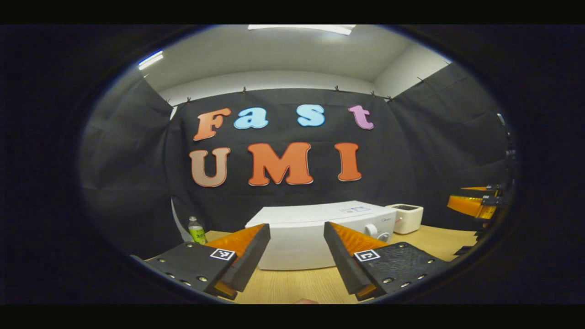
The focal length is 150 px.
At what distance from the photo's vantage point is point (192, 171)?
0.78 m

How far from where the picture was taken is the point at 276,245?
29.3cm

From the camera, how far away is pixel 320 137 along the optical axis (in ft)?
2.74

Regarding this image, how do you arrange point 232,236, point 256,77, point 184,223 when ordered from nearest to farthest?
point 232,236 → point 184,223 → point 256,77

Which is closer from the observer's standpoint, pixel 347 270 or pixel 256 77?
pixel 347 270

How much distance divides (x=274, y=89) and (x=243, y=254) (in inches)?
43.21

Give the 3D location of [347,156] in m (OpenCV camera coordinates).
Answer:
(0.323, -0.081, 0.816)

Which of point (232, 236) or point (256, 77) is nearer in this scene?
point (232, 236)

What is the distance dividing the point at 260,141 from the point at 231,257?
81.0 centimetres

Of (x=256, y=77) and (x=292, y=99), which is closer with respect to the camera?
(x=292, y=99)

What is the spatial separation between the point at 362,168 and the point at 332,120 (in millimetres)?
394

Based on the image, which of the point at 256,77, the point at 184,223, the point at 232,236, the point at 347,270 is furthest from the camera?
the point at 256,77

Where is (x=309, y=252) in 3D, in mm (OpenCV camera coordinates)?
(41, 233, 298)

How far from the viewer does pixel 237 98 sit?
0.87m

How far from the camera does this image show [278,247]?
0.963 feet

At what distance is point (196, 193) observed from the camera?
2.498ft

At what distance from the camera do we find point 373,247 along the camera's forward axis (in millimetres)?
81

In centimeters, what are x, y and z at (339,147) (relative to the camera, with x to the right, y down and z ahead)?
(27.6, -14.0, 82.6)

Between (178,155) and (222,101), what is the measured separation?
0.53 metres

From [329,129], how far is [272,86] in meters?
0.93

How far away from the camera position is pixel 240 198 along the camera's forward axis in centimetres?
76.7

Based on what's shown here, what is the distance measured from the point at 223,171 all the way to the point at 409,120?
1518 mm

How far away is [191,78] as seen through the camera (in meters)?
1.14
